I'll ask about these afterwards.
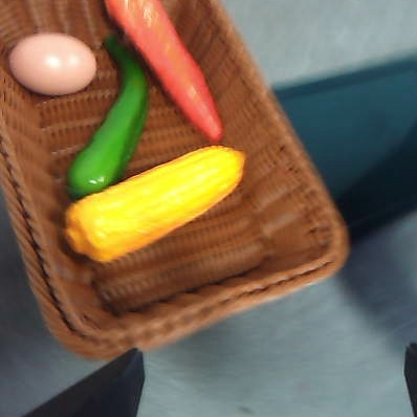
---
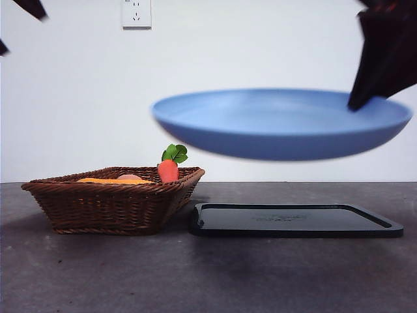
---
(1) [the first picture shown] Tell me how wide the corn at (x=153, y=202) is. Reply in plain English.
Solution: Close to 4.3 cm.
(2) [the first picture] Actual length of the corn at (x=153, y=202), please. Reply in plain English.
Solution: I make the corn at (x=153, y=202) about 13.4 cm.
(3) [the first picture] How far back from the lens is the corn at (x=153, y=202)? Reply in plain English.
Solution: 30.9 cm.
